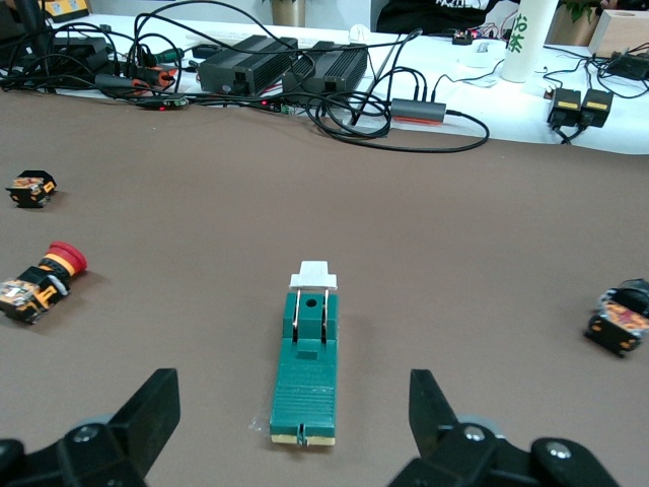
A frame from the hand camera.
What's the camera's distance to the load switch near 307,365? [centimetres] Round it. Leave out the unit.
29

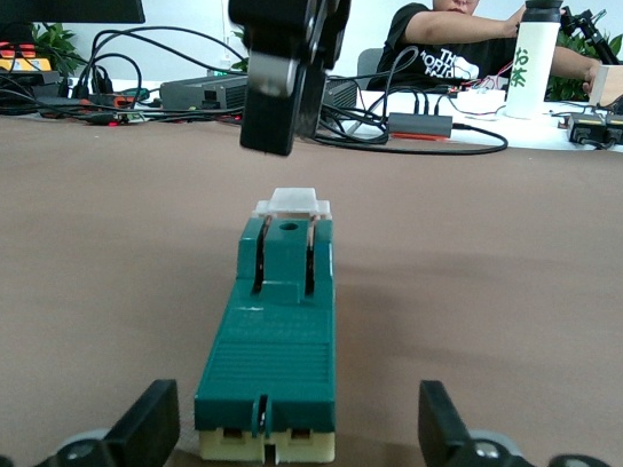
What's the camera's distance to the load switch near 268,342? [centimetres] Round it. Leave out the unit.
16

